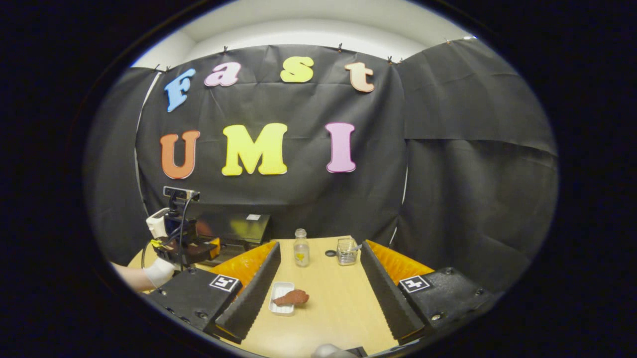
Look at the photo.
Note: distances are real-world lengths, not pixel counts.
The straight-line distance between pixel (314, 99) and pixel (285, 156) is 39.6 cm.
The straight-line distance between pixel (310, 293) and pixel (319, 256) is 22.5 cm.
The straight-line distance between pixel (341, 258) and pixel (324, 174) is 46.9 cm.
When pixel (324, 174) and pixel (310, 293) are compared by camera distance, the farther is pixel (324, 174).
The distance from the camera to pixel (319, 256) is 62.5 cm.
